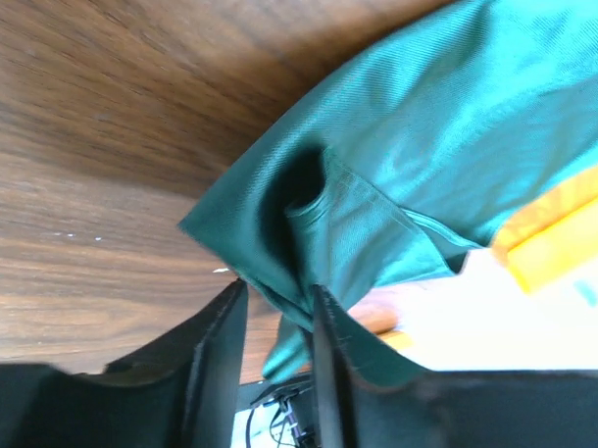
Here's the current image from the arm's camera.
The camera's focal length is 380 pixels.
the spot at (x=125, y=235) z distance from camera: 154 mm
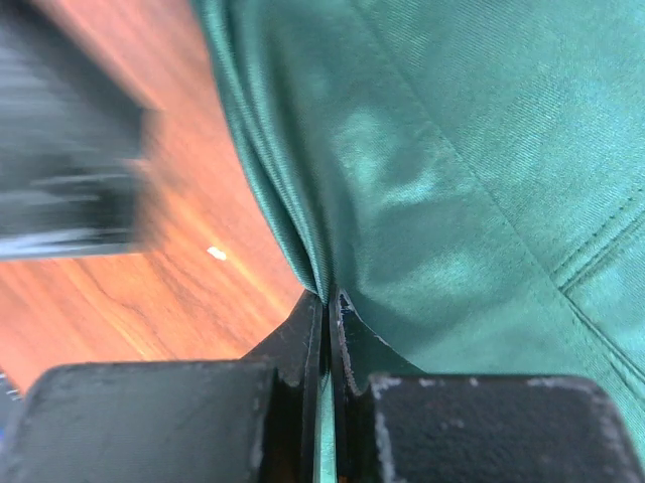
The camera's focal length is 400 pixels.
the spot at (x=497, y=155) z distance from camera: 125 mm
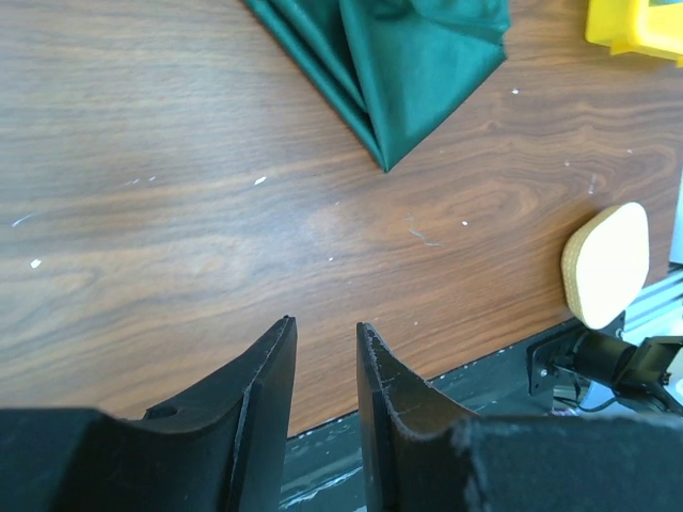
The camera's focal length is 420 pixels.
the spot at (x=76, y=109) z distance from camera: 246 mm
